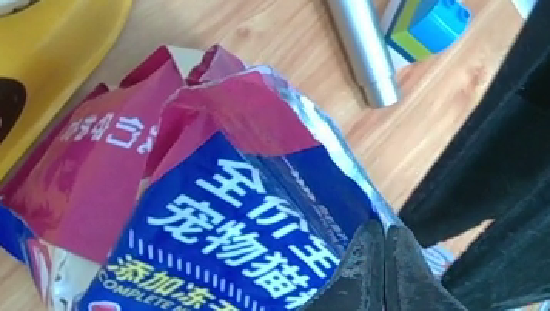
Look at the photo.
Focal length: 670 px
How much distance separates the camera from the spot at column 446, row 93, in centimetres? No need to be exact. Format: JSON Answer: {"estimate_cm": 57}
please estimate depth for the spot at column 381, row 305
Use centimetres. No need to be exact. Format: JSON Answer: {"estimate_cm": 10}
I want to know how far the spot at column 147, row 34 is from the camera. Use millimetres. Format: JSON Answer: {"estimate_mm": 452}
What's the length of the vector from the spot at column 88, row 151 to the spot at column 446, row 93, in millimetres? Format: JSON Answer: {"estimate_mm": 346}
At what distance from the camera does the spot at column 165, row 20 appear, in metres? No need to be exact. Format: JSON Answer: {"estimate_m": 0.46}
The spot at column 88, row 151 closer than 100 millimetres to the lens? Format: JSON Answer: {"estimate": false}
